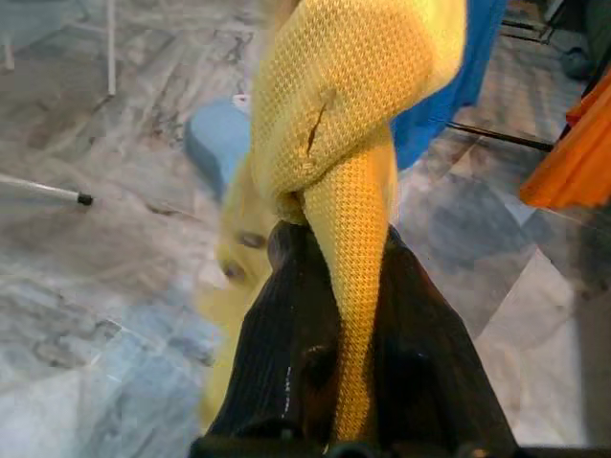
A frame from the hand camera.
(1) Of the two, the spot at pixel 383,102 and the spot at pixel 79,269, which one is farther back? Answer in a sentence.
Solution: The spot at pixel 79,269 is the farther one.
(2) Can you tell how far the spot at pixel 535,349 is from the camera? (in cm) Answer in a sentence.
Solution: It's 86.6 centimetres away.
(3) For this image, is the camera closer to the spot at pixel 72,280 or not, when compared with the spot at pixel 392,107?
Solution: no
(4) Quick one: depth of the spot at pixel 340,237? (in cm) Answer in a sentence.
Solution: It's roughly 6.4 centimetres from the lens.
